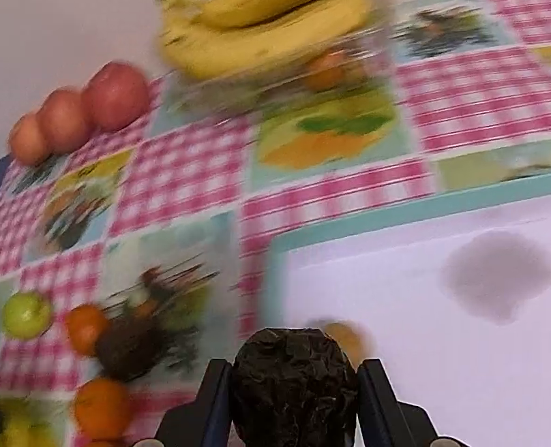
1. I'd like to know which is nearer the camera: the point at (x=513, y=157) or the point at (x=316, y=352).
point at (x=316, y=352)
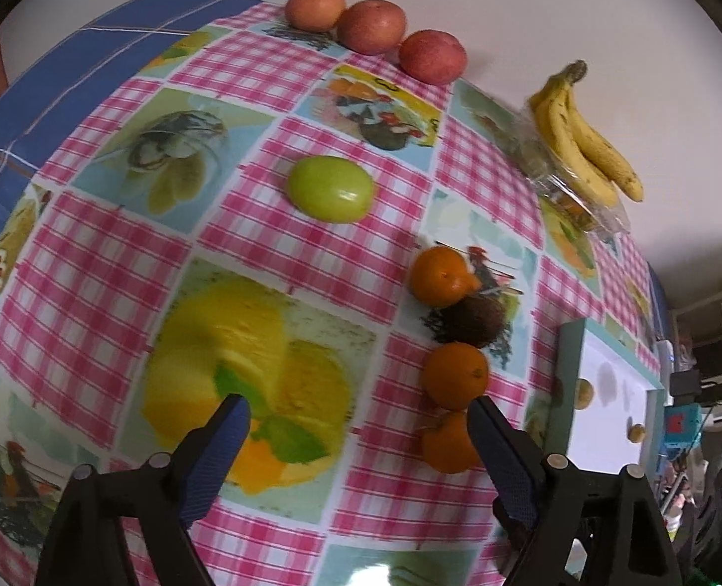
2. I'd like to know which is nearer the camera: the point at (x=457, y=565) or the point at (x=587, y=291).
point at (x=457, y=565)
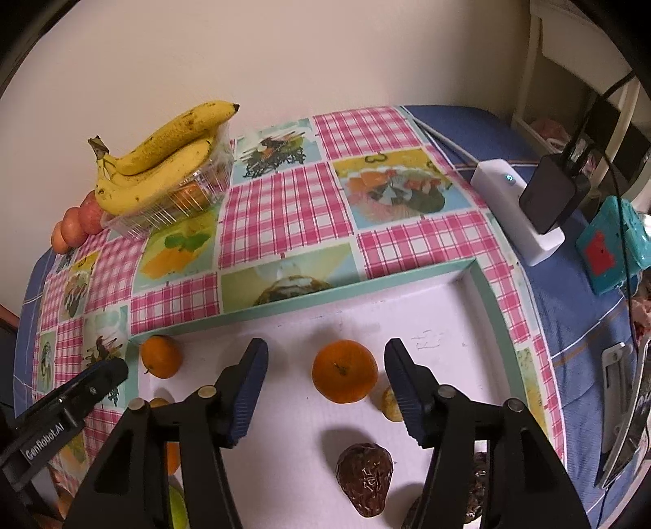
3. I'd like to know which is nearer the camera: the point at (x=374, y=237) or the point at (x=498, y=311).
point at (x=498, y=311)
